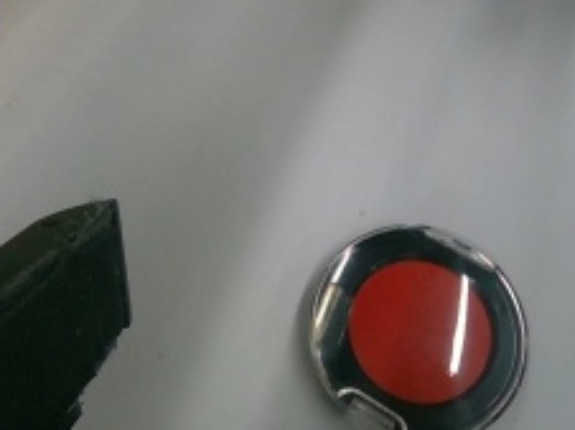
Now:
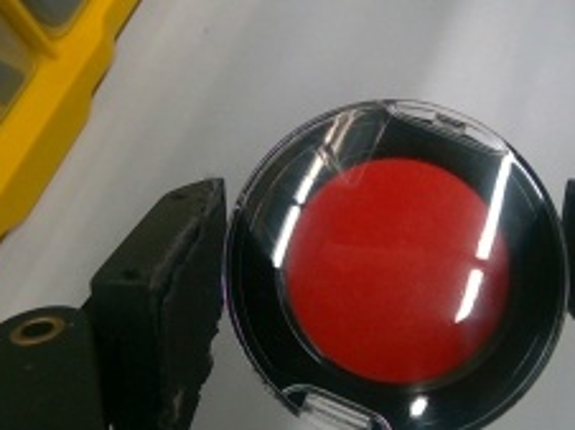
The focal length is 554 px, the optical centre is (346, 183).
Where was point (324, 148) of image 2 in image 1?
moved
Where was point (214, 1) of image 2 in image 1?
[24, 69]
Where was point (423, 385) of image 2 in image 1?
moved
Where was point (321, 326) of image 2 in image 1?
moved
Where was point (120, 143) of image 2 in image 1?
out of view
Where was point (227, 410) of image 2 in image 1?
out of view
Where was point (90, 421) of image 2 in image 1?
on the gripper
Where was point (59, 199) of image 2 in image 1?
out of view
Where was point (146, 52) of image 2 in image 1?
out of view
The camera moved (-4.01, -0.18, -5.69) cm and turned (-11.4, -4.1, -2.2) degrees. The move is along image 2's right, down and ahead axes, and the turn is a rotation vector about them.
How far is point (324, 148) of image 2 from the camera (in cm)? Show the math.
In image 1: it moved, so can't triangulate
Depth: about 9.1 cm
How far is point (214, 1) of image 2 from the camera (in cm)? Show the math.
In image 1: (24, 69)
Lens distortion: small
Corrected for the turn = (24, 69) rotated by (11.4, 4.1, 2.2) degrees = (63, -58)
Disparity in x = 63 - 214 = -151 px
Pixels from centre = 63 - 346 = -283 px
Depth = (focal length * move right - pixels from centre * move ahead) / disparity = (554 * (-4.01) - (-283) * (-5.69)) / (-151) = (-2221.54 - 1610.27) / (-151) = -3831.81 / (-151) = 25.4 cm
